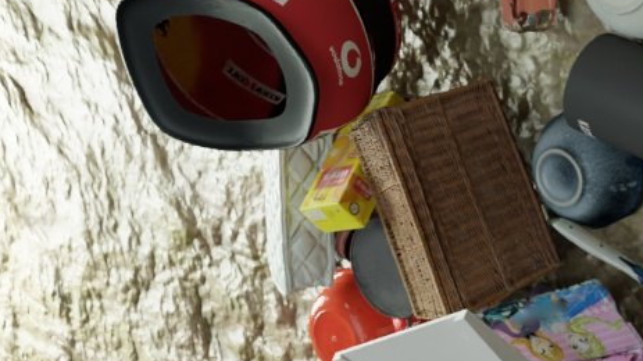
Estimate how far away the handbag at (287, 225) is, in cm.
127.9
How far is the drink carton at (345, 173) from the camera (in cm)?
118.6
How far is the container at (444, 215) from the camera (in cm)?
110.5
